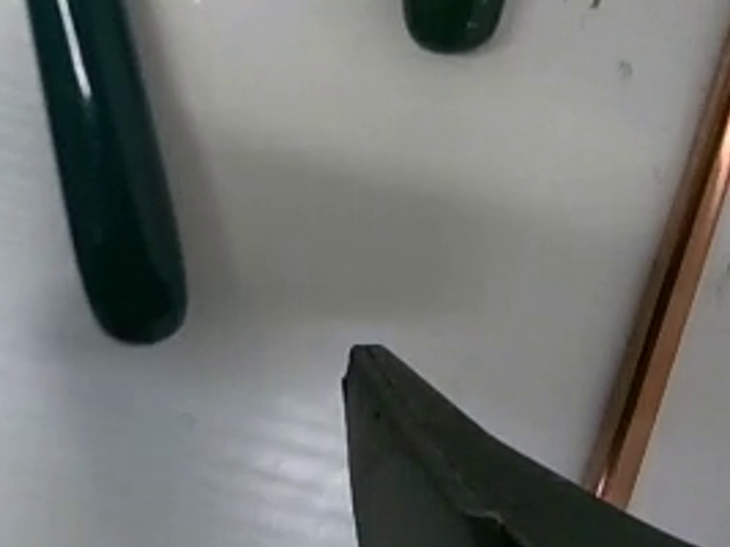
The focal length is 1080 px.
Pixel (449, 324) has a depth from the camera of 0.176 m.
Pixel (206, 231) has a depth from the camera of 0.167 m.
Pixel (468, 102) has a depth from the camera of 0.165 m.
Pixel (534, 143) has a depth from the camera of 0.168 m.
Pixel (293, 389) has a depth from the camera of 0.177 m.
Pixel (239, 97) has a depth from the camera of 0.161 m.
